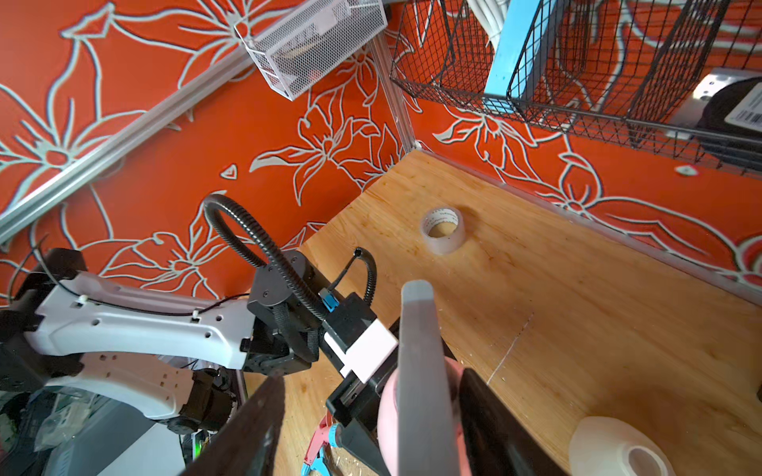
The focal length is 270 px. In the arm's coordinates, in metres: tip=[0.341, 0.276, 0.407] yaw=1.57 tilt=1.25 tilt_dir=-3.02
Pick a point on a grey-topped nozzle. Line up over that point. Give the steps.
Grey-topped nozzle: pixel (419, 362)
Spot straight below the gripper: (477, 474)
Error right in the image: about 0.017 m, after correcting for the viewing angle (in raw pixels, the point is left of the landing spot)
Error up in the image: about 0.004 m
Image right, in the arm's axes = (cos(yaw), sin(yaw)) = (cos(1.57), sin(1.57)) = (0.001, 1.000)
Image up, in the arm's axes = (-sin(yaw), cos(yaw)) = (-1.000, 0.001)
Move = error right * image right + error up * image up = 0.017 * (0.001, 1.000) + 0.004 * (-1.000, 0.001) = (-0.004, 0.017) m
New position = tip + move = (0.341, 0.276) + (-0.004, 0.017) = (0.337, 0.293) m
Length of the move = sqrt((-0.004)^2 + 0.017^2) = 0.017 m
Lined up before the move (within 0.02 m)? 0.017 < 0.02, so yes
